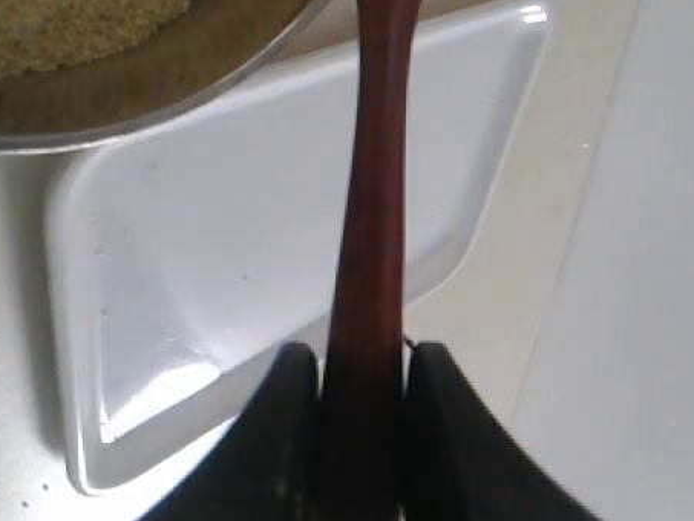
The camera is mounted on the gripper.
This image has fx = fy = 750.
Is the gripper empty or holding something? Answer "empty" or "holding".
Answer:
Holding
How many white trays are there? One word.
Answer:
One
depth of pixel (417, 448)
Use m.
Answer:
0.098 meters
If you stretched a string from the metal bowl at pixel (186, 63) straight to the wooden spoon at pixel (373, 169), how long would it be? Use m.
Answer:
0.068 meters
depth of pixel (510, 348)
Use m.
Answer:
0.725 meters
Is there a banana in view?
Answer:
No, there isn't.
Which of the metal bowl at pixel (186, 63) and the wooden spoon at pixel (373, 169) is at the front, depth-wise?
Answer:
The wooden spoon
